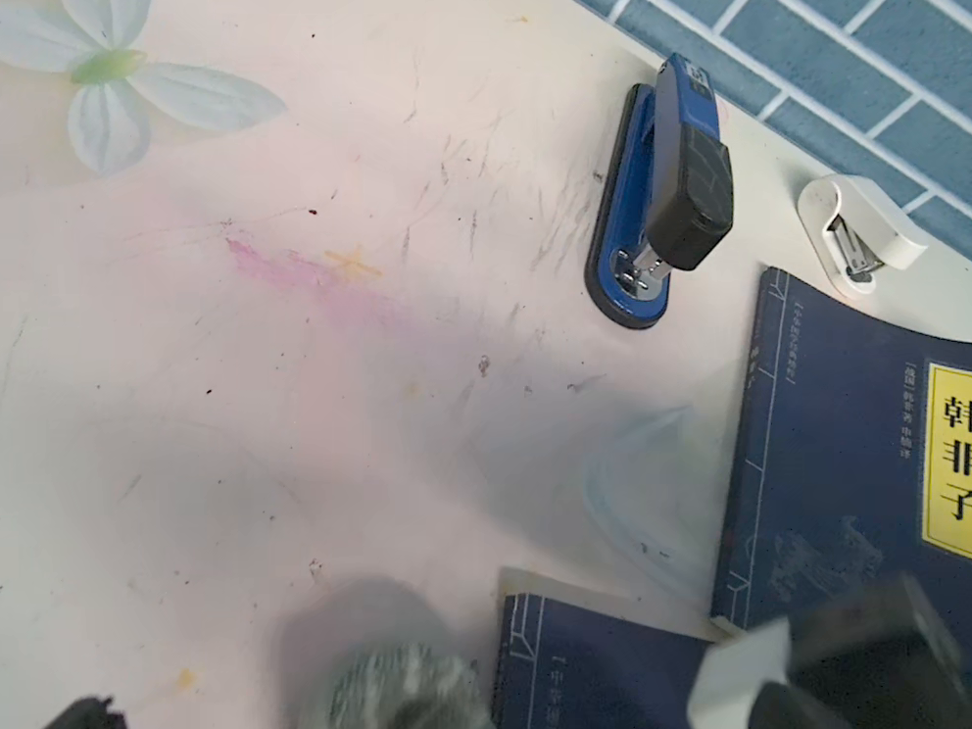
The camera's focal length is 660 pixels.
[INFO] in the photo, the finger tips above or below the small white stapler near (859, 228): Below
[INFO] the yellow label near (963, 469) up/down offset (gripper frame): Down by 98 mm
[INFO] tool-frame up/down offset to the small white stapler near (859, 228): Down by 27 mm
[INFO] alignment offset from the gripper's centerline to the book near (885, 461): Right by 203 mm, down by 96 mm
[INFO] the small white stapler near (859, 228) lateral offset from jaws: Right by 228 mm
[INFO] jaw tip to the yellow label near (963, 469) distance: 310 mm
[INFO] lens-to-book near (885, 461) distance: 297 mm
